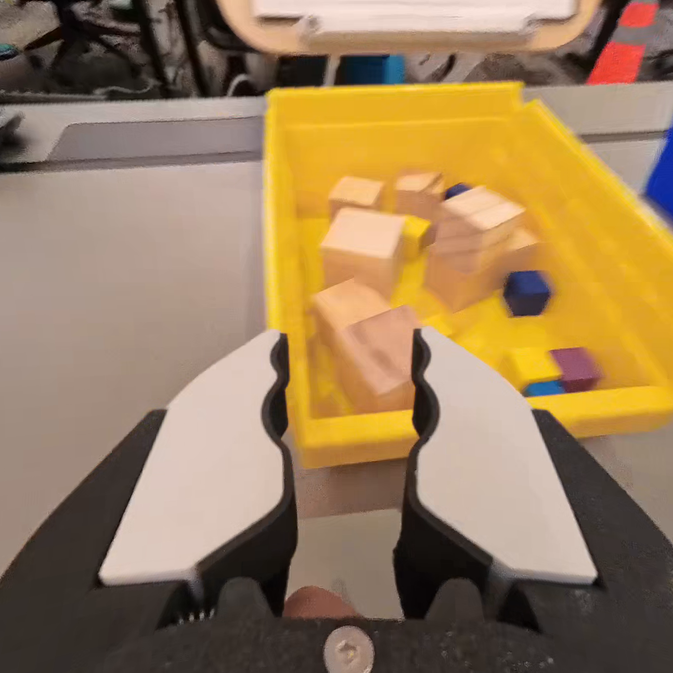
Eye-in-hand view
Question: Find the depth of the point at 576,443. Use a full sentence.
Answer: From the lens, the point at 576,443 is about 8 cm away.

Question: Is the point at 493,609 more in the foreground than the point at 461,57?
Answer: yes

Question: What is the distance between the point at 574,504 and the point at 493,609, measured point to point? Use a full sentence.
Answer: The vector from the point at 574,504 to the point at 493,609 has a length of 2 cm.

Question: Is the point at 627,400 nearer the camera than the point at 574,504, or is it the reverse? Use a full sentence.
Answer: Of the point at 627,400 and the point at 574,504, the camera is closer to the point at 574,504.

Question: Tell me which of the point at 437,340 and the point at 619,569 is more distant from the lens. Use a full sentence.
Answer: Of the point at 437,340 and the point at 619,569, the one farther from the camera is the point at 437,340.

Question: Calculate the distance from the point at 619,569 to the point at 576,443. Use a full sentence.
Answer: Taking depth into account, the point at 619,569 and the point at 576,443 are 3 cm apart.

